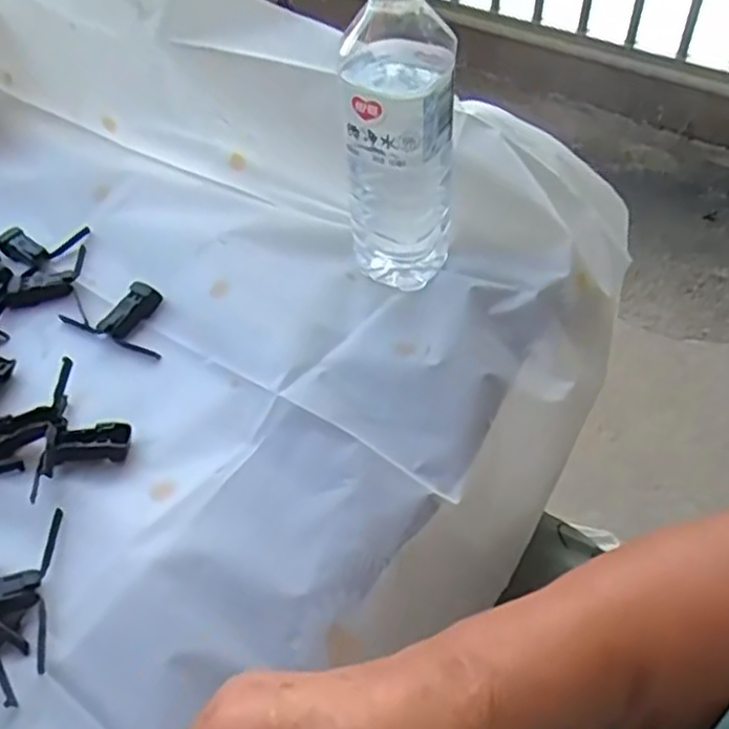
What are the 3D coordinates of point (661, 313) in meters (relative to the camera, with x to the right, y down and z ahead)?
(0.506, -0.088, 1.248)

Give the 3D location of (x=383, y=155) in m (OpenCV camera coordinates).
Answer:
(0.011, -0.122, 0.427)

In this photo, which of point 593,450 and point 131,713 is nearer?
point 131,713

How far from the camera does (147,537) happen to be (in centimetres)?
38.4

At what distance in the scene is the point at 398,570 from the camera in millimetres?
375

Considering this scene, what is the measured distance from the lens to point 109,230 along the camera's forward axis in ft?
1.83

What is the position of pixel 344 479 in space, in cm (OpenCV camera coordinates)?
(-1.1, 6.2, 39.9)

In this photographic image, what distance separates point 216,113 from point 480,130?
199mm

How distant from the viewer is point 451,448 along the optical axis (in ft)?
1.36

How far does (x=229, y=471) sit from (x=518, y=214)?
258 millimetres

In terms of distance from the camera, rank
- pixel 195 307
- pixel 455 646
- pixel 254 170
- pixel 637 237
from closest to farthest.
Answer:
pixel 455 646
pixel 195 307
pixel 254 170
pixel 637 237

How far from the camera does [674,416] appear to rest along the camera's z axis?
1.06 m

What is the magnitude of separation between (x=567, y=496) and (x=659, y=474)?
14.6cm

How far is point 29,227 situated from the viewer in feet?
1.89

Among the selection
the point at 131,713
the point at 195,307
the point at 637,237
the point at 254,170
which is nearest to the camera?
the point at 131,713

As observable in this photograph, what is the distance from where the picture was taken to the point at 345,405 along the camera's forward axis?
43.0 cm

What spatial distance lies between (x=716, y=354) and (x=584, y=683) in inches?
41.27

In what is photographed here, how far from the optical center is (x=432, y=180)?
0.49 meters

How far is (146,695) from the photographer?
1.083 ft

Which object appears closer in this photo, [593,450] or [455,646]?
[455,646]

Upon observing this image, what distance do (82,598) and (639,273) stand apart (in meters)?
1.17

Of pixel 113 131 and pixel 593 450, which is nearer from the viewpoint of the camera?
pixel 113 131

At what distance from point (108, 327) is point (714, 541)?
376mm
